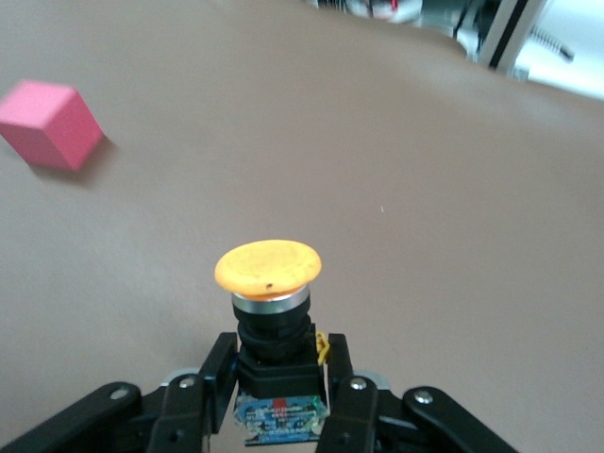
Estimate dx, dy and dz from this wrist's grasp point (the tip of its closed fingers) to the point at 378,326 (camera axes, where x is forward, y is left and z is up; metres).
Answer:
(0.123, -0.068, -0.013)

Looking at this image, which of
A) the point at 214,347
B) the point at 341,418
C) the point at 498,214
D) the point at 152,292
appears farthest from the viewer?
the point at 498,214

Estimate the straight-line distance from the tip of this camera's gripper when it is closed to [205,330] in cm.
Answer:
14.2

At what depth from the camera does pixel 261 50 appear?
1.623 feet

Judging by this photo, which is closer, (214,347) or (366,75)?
(214,347)

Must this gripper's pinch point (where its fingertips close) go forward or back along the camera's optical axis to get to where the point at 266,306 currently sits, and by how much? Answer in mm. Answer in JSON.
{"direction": "back", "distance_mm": 40}

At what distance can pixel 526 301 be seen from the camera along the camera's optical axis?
29.6cm

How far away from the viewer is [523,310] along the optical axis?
293 millimetres

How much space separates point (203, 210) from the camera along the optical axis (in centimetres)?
35.0

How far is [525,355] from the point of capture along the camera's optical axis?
10.78 inches

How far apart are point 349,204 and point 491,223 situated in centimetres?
13.2

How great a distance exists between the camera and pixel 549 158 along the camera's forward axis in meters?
0.380

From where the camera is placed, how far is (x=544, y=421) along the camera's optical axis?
25.0 centimetres

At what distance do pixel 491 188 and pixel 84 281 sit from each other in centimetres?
38.6

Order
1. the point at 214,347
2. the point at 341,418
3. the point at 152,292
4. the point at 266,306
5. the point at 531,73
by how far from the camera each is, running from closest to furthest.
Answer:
the point at 341,418
the point at 266,306
the point at 214,347
the point at 152,292
the point at 531,73

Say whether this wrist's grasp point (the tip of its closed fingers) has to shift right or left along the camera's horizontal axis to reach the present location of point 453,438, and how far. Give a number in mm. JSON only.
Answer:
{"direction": "right", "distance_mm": 48}

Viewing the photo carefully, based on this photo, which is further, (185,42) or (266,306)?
(185,42)

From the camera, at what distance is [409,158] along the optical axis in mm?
384

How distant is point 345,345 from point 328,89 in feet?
1.216

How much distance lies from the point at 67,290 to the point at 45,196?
11.6 centimetres

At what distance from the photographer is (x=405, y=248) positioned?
32.5 centimetres

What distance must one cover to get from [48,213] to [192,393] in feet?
1.073

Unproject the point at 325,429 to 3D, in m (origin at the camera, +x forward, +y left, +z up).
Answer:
(0.089, -0.005, -0.049)

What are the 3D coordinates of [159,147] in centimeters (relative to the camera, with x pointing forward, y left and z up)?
(39.6, 15.9, 9.0)

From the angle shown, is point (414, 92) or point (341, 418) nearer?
point (341, 418)

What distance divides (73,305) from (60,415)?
0.776ft

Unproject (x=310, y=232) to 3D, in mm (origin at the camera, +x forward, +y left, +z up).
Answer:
(336, -5, -2)
